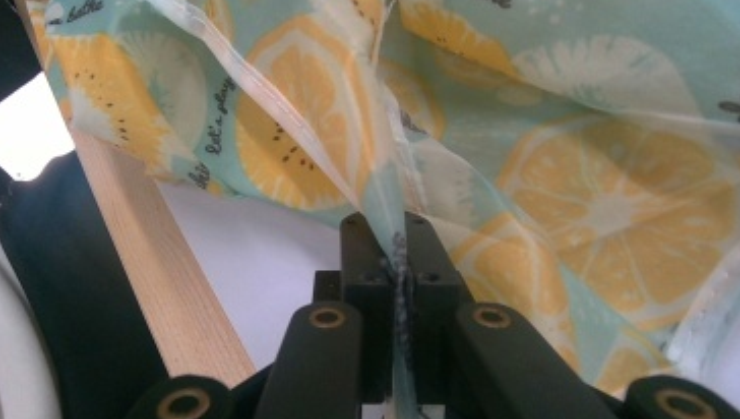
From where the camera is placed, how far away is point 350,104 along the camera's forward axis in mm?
98

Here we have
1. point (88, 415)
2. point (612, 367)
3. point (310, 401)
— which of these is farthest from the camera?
point (88, 415)

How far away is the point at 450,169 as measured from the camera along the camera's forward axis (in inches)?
5.54

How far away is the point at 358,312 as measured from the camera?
8.0 centimetres

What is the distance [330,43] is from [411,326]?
0.216ft

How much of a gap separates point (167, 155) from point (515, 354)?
0.136 m

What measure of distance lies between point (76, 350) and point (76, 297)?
0.109 feet

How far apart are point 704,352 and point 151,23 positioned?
192 millimetres

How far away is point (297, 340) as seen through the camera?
0.064 metres

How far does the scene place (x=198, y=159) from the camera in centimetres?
15.4

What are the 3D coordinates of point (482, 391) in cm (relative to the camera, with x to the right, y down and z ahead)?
(1.5, 2.4, 6.0)

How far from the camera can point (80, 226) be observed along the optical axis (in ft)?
0.912

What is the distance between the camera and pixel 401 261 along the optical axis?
0.087 meters

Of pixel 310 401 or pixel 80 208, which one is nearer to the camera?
pixel 310 401

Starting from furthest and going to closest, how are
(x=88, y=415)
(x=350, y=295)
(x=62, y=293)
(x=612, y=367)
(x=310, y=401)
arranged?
(x=62, y=293) → (x=88, y=415) → (x=612, y=367) → (x=350, y=295) → (x=310, y=401)

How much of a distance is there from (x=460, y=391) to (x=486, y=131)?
11.7cm

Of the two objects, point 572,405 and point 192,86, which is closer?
point 572,405

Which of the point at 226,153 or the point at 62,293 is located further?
the point at 62,293

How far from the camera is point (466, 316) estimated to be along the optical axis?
2.82 inches

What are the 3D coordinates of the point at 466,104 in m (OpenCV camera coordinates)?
(0.036, -0.039, 0.170)

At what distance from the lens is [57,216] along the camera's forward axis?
0.936ft

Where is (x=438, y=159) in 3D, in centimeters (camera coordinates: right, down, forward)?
(2.1, -1.6, 14.1)
